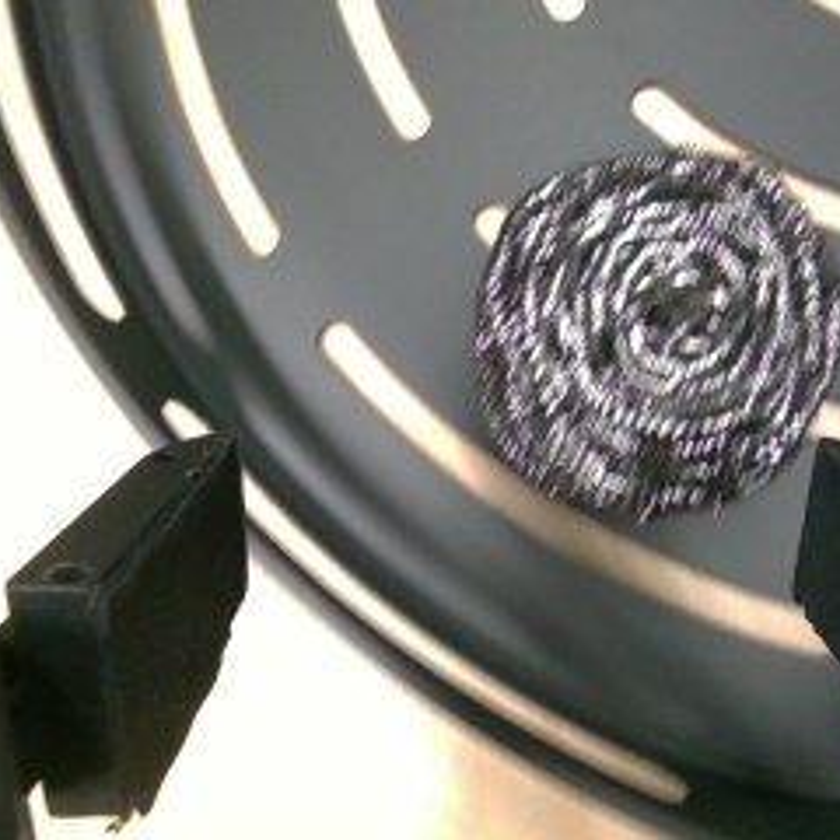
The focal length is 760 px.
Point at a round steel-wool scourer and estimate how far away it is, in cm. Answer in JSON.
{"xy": [663, 330], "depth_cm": 11.6}
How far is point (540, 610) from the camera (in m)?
0.15
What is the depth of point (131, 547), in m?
0.07
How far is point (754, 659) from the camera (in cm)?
14.6
